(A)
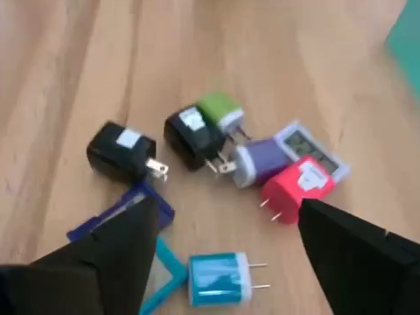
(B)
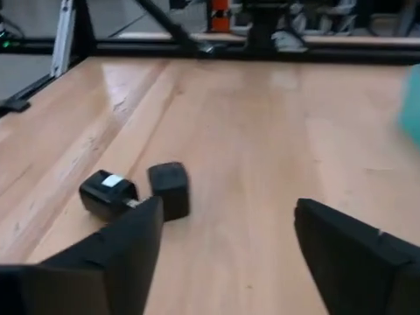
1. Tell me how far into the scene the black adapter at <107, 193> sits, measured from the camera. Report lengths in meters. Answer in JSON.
{"value_m": 0.220}
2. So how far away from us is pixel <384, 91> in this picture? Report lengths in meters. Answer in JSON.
{"value_m": 0.433}
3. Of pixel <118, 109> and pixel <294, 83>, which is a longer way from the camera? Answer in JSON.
{"value": "pixel <294, 83>"}
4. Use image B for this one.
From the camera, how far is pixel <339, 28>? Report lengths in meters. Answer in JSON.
{"value_m": 2.070}
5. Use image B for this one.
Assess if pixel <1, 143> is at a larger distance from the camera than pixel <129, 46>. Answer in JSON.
{"value": false}
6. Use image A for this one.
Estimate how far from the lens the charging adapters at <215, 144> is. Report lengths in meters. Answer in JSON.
{"value_m": 0.212}
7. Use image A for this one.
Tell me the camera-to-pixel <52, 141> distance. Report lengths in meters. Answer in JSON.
{"value_m": 0.216}
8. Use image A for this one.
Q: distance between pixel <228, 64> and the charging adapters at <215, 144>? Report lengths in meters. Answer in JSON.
{"value_m": 0.125}
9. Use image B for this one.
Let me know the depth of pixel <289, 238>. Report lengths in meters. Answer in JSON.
{"value_m": 0.227}
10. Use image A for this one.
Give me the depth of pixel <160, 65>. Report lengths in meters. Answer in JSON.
{"value_m": 0.281}
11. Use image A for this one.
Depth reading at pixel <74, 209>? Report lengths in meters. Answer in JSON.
{"value_m": 0.193}
